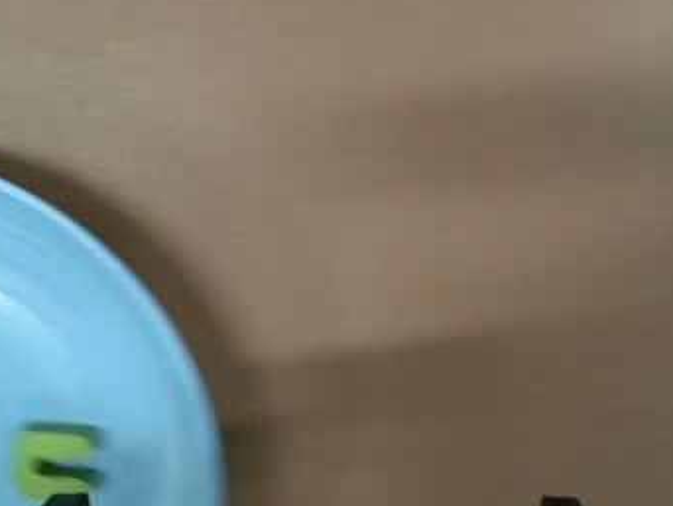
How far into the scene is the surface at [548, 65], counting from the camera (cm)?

Roughly 22.8cm

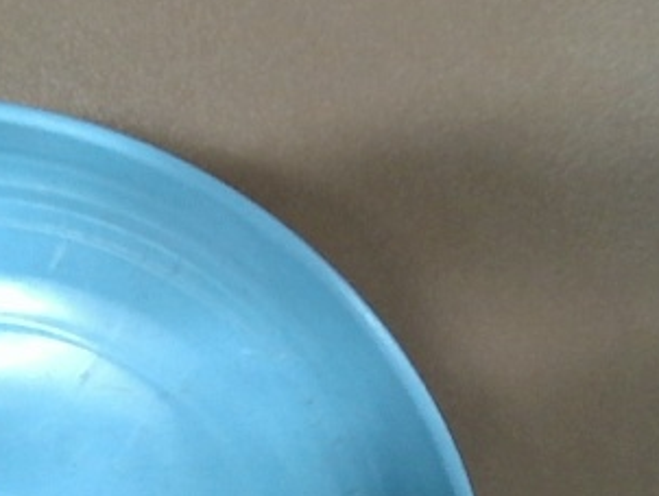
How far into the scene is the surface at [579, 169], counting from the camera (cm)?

Roughly 17.2cm

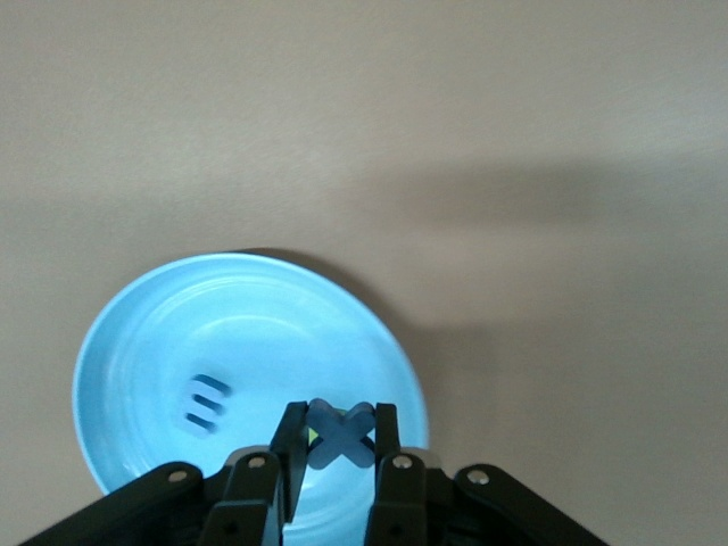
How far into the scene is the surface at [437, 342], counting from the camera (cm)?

Roughly 24.9cm

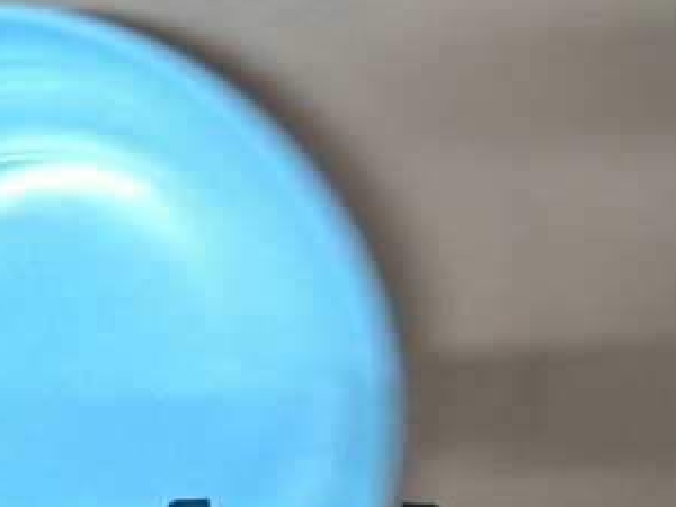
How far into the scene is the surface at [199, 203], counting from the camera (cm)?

Roughly 22.8cm

